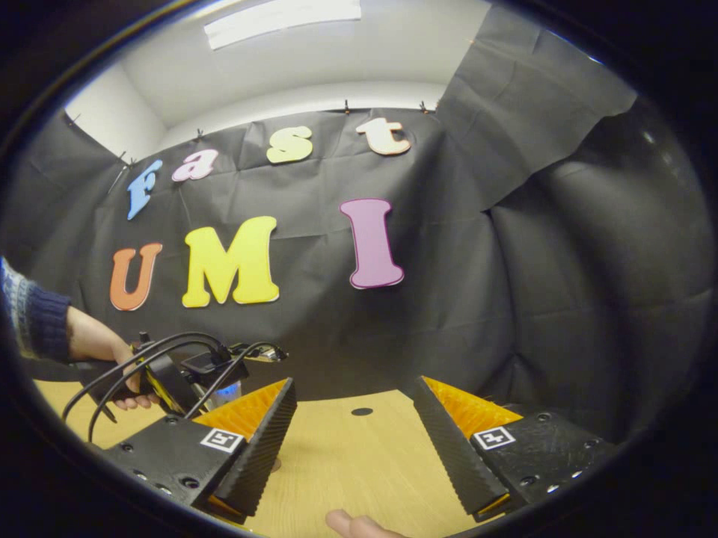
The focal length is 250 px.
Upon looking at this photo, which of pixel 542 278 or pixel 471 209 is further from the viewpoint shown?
pixel 471 209

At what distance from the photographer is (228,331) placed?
622mm

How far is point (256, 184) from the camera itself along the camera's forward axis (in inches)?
32.28

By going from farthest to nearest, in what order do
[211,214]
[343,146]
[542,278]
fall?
[343,146]
[211,214]
[542,278]

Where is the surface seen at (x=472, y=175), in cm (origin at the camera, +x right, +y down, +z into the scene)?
(42.1, -40.0, 75.7)

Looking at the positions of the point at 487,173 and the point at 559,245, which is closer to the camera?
the point at 559,245

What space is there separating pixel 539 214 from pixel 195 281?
3.539 feet

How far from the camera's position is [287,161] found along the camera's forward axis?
86.2cm

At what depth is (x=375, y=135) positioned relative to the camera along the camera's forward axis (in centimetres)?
89.0

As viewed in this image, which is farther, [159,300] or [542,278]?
[159,300]

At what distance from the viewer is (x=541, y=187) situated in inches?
18.79

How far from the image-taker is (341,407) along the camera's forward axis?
53.8 cm

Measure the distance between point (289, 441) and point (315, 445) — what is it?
0.060 meters

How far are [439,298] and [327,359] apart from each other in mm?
388

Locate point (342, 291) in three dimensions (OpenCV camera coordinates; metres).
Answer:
(-0.046, 0.072, 0.681)

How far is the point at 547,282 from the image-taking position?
494mm

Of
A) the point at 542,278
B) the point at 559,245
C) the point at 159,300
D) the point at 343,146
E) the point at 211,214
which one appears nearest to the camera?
the point at 559,245

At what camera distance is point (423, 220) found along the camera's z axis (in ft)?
2.494

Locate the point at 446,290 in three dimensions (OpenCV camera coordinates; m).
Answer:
(0.265, 0.072, 0.690)

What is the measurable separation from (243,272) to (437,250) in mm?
618

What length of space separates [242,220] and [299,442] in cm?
76.9

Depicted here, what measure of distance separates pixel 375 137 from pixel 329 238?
586mm

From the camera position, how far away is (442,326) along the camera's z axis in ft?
2.164
